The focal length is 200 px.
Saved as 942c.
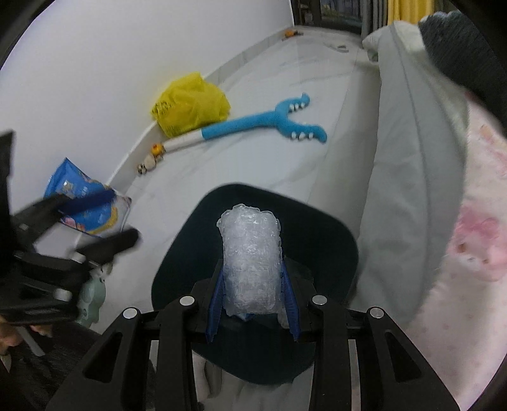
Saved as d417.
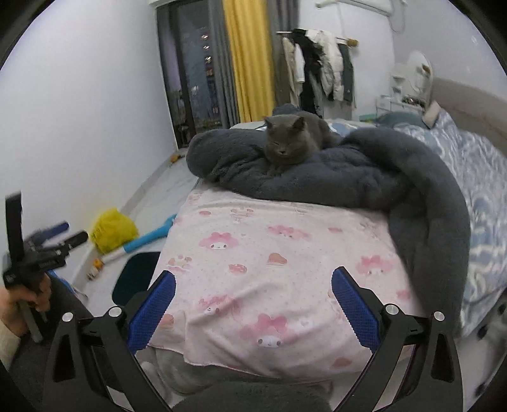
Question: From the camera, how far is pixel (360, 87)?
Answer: about 174.9 centimeters

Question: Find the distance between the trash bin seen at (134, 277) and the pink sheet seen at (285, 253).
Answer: about 56.4 centimeters

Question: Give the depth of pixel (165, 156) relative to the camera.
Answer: about 207.7 centimeters

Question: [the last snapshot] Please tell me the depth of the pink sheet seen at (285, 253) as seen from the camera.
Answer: about 31.7 centimeters

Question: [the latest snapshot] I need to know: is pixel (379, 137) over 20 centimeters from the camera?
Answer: yes

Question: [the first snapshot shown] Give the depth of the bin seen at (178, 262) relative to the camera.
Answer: about 26.1 centimeters

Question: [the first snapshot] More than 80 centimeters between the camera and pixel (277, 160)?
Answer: no

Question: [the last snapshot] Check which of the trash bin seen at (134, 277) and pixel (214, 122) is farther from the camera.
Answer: pixel (214, 122)

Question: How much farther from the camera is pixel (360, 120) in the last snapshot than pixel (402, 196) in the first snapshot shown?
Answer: 185.5 centimeters

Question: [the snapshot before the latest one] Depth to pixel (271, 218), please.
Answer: about 12.4 centimeters

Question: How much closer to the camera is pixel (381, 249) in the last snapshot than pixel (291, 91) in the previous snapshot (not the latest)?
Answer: 48.6 centimeters

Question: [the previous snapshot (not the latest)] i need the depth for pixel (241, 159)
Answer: about 65.0 centimeters

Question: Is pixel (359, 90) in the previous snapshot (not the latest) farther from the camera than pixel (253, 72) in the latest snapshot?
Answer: no

